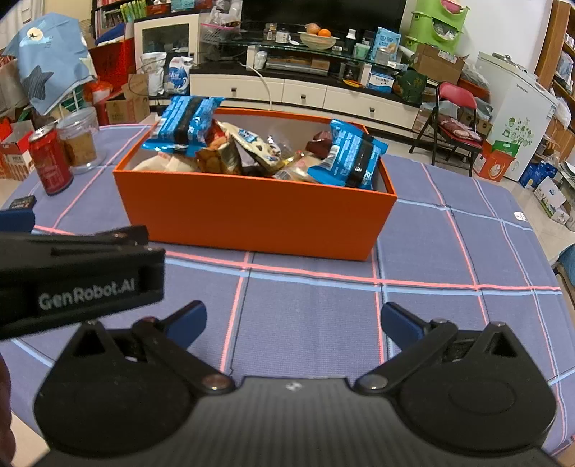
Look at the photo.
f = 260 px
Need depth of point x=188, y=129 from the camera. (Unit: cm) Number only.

23.7

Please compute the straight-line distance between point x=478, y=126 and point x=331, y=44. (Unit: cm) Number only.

105.4

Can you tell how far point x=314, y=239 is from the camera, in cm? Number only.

28.6

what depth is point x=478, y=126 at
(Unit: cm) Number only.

131.9

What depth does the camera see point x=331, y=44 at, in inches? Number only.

48.2

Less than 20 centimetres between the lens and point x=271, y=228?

Nope

